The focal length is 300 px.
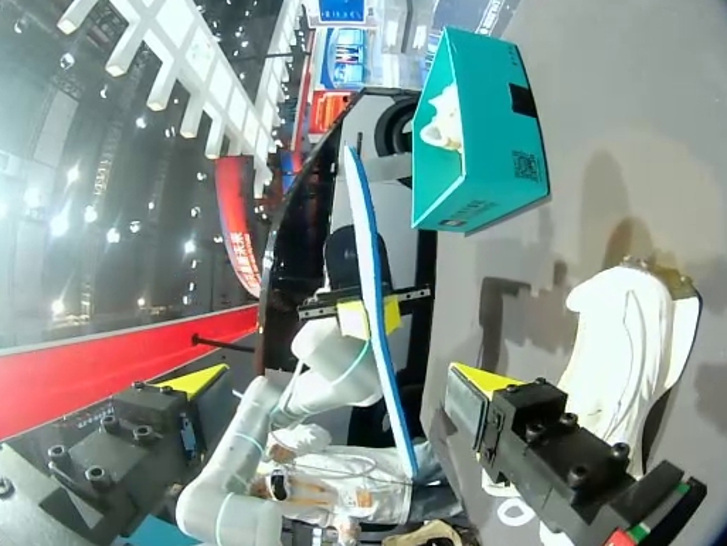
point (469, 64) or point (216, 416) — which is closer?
point (216, 416)

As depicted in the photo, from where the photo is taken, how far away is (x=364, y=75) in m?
5.750

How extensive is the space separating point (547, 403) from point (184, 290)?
7.246m

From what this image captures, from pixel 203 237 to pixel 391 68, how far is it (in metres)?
5.622

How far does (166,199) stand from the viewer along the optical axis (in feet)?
16.952

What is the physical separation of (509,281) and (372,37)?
7.084 meters

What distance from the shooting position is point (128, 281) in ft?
14.710

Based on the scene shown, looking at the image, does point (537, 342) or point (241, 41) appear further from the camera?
point (241, 41)

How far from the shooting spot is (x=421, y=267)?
2.692m

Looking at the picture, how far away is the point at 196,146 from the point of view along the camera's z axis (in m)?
5.657

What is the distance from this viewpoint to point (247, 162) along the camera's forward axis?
19.818 feet

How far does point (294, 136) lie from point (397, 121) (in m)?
4.503

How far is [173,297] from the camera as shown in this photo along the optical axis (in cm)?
570.0

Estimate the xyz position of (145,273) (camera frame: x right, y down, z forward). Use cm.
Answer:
(-434.8, 3.6, 487.4)

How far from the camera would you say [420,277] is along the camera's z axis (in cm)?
268.9

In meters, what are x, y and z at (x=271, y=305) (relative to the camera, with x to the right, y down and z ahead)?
(-0.858, 0.309, 2.713)

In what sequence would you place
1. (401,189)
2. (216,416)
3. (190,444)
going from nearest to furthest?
1. (190,444)
2. (216,416)
3. (401,189)

